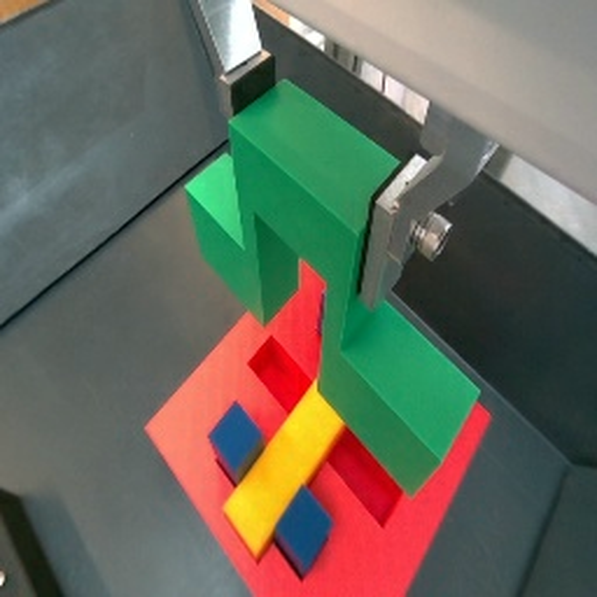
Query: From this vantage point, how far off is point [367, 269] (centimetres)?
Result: 12.4 centimetres
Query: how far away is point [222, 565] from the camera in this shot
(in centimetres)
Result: 33.5 centimetres
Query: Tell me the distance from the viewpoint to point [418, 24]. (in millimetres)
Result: 70 millimetres
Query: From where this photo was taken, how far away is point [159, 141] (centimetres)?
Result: 50.8 centimetres
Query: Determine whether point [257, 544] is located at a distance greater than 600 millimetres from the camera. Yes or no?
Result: no
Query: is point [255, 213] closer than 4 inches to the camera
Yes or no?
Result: no
